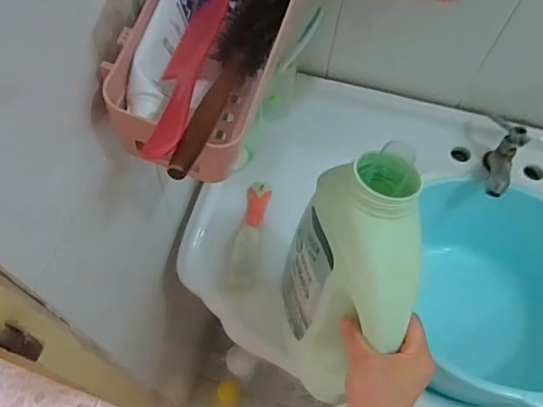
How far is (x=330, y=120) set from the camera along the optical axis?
2.503ft

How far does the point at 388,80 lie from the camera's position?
768 millimetres

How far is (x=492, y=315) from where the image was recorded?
721 millimetres

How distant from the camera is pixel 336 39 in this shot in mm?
727

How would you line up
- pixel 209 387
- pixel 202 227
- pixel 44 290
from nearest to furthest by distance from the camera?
pixel 44 290 → pixel 202 227 → pixel 209 387

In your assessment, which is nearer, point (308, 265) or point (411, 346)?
point (411, 346)

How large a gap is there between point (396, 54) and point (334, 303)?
442 millimetres

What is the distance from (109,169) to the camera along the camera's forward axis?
439mm

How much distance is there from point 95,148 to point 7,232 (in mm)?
114

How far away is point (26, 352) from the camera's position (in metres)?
0.358

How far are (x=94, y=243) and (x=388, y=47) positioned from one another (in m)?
0.505

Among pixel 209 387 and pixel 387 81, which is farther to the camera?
pixel 209 387

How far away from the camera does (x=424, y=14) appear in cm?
66.7

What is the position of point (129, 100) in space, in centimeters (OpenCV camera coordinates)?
(-11.6, -8.2, 38.7)

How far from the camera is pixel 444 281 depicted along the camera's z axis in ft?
2.527

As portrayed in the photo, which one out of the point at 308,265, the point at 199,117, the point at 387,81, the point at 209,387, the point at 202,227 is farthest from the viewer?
the point at 209,387

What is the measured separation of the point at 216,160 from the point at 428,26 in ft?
1.386

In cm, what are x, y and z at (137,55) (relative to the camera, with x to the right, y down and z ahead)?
(-10.9, -11.7, 38.7)

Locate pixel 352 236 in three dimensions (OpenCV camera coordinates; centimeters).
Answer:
(6.4, 2.8, 39.7)

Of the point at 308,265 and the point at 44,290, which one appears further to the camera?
the point at 308,265

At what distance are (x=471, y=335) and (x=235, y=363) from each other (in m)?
0.590

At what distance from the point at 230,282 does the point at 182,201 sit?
14.1cm

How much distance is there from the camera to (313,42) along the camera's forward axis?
2.403 feet
